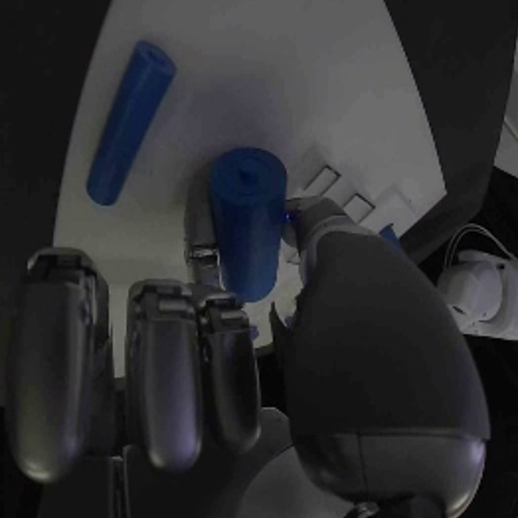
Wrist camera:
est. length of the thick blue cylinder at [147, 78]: 4.7 centimeters
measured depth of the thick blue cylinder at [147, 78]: 6.3 centimeters
